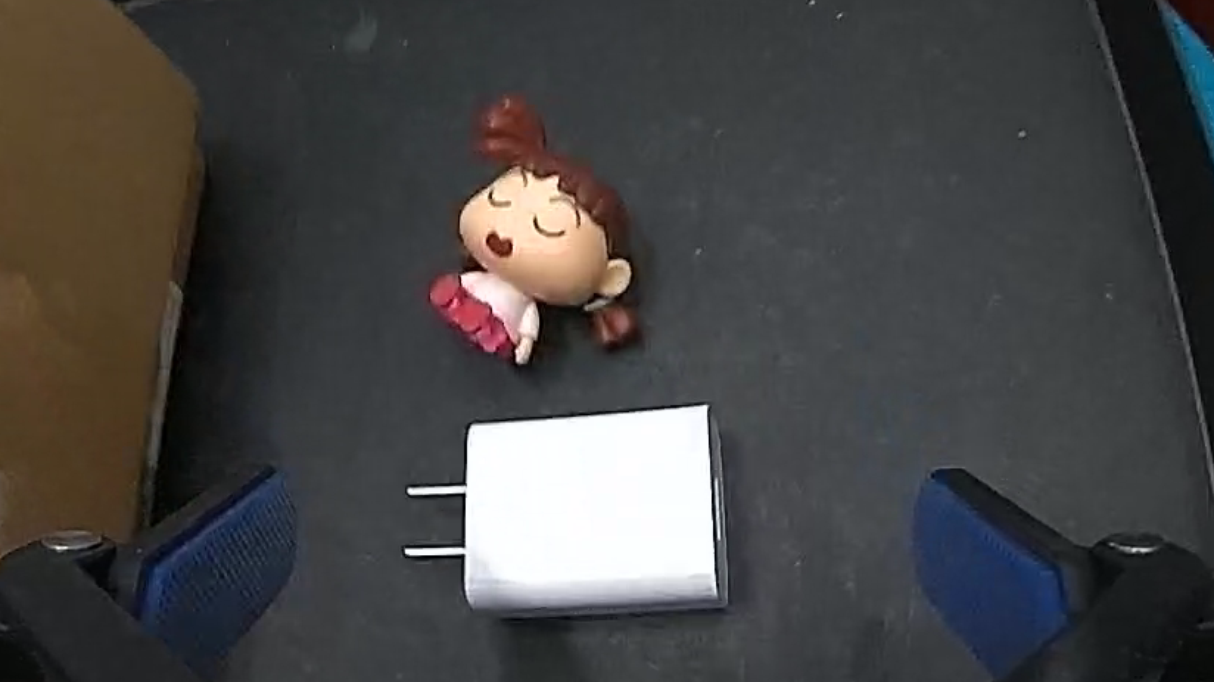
If the picture were mirrored top-to-bottom, would the brown-haired girl figurine then sit nearer the top edge than the white charger plug? Answer: No
Suppose the image is rotated 180 degrees. Which of the brown-haired girl figurine or the white charger plug would end up nearer the top edge? Answer: The white charger plug
